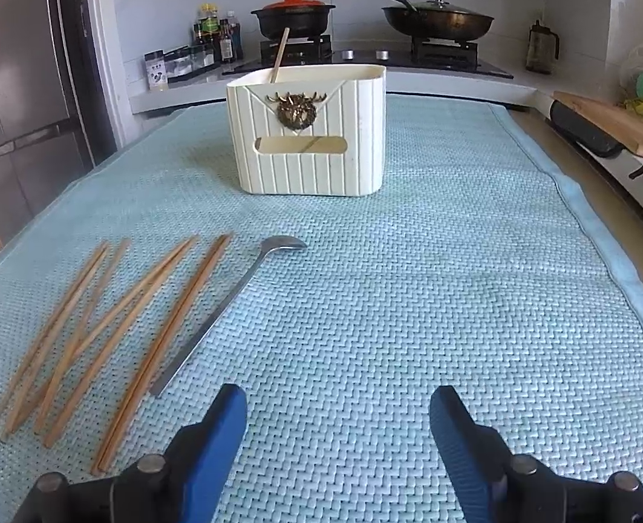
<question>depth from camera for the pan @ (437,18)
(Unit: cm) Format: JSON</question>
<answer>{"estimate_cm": 78.4}</answer>
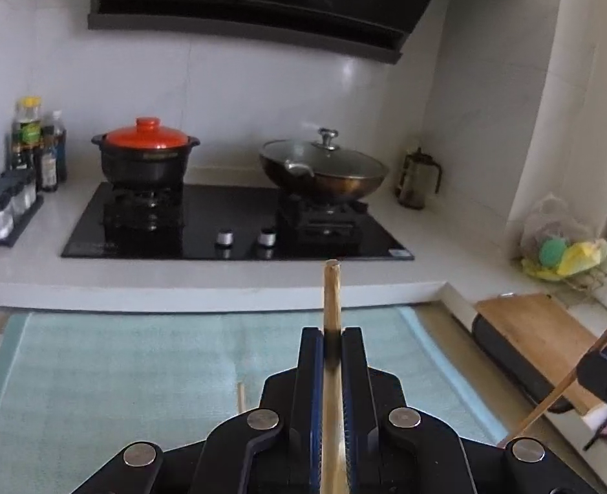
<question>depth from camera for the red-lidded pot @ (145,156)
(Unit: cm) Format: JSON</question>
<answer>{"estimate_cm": 76.7}</answer>
